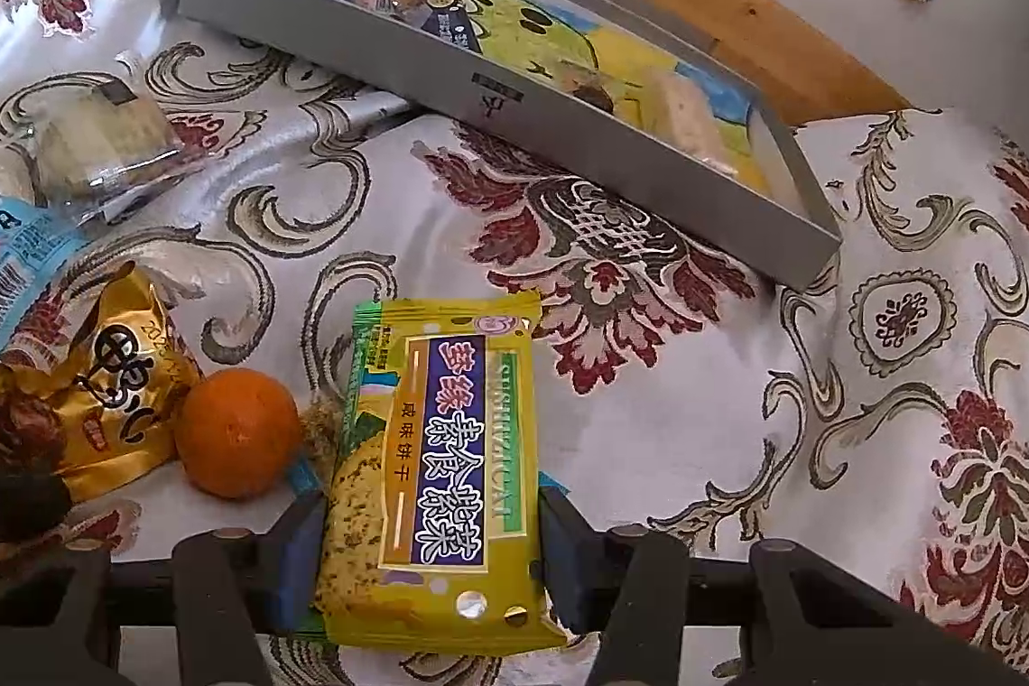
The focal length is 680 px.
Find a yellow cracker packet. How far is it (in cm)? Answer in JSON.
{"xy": [431, 541], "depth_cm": 13.3}
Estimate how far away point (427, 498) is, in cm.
14.1
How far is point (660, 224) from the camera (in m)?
0.299
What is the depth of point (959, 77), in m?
0.464
